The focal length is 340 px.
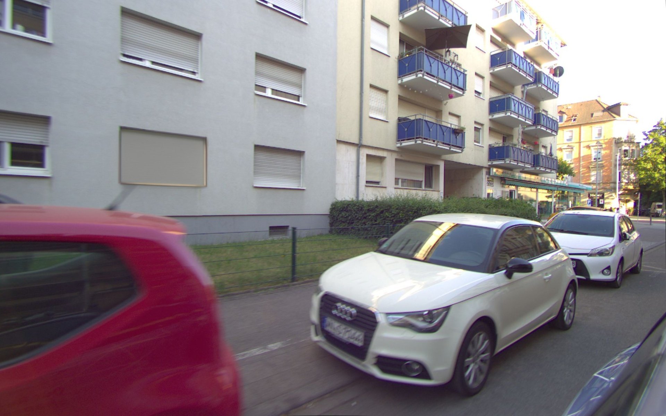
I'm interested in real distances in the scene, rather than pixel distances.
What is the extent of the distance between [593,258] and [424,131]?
8.89 meters

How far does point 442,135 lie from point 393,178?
291cm

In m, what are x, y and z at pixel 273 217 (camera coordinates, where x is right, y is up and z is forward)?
(-1.82, -0.42, 11.31)

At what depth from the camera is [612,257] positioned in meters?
6.63

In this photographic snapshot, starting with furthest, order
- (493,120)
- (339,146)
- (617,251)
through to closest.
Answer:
(493,120), (339,146), (617,251)

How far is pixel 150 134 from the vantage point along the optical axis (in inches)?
357

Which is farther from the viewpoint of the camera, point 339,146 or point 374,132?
point 374,132

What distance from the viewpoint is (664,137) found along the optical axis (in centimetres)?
5011

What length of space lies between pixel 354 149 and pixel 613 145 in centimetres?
6358

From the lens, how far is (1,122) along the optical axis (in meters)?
7.22

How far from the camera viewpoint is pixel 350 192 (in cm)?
1373

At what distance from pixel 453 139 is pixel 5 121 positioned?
15.4m

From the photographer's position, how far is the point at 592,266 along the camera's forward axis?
265 inches

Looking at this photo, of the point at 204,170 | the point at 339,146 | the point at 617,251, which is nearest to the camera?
the point at 617,251

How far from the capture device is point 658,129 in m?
53.5

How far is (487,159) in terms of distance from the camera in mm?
20896

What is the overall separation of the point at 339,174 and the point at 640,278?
29.7ft

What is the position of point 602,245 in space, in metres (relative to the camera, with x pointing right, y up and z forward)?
(5.43, -0.79, 6.83)

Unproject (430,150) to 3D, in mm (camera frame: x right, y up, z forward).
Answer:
(4964, 2523, 16797)

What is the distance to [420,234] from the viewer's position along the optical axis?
395 cm

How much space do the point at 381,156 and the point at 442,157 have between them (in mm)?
4452

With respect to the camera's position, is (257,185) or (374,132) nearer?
(257,185)

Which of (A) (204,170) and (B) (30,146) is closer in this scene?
(B) (30,146)
